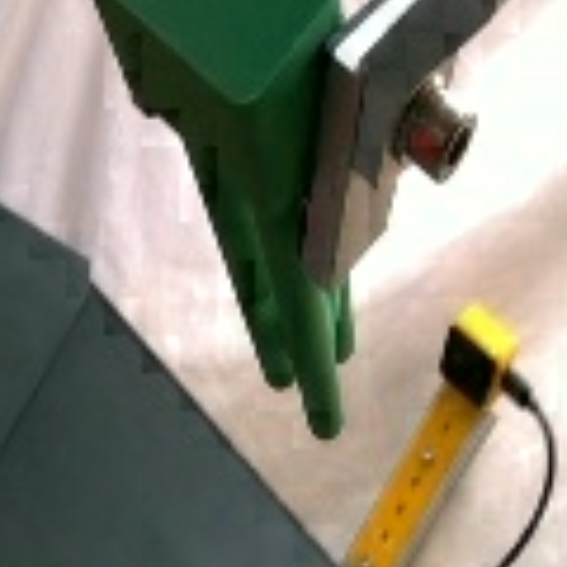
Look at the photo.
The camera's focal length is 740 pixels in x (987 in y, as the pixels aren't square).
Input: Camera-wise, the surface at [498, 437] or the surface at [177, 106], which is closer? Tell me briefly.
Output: Looks like the surface at [177, 106].
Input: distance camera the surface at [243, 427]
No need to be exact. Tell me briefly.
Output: Depth: 68 centimetres.
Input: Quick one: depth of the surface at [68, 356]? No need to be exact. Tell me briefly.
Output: 62 centimetres or so.
